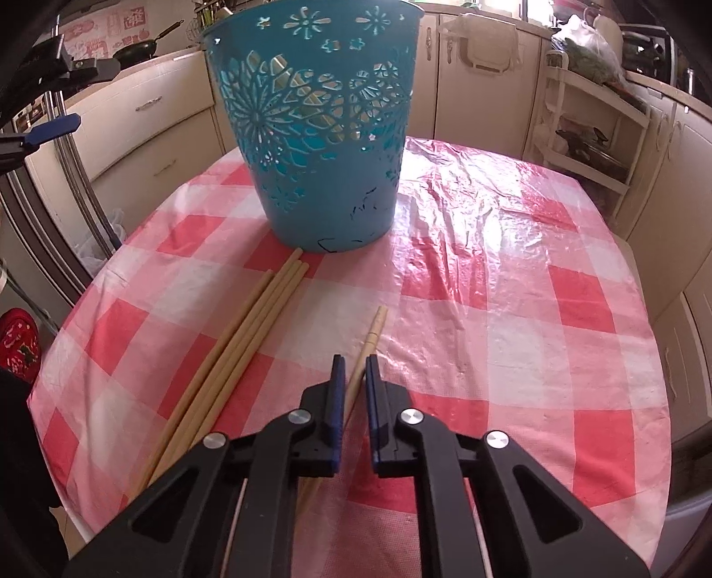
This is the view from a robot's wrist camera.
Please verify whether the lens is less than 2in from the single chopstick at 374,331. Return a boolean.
False
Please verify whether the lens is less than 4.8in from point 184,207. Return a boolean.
False
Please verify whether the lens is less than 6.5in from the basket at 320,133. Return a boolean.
True
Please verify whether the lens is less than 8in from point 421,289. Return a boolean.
True
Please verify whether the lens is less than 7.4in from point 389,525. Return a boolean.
True
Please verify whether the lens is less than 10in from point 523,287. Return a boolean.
True
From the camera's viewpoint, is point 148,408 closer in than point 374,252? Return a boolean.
True
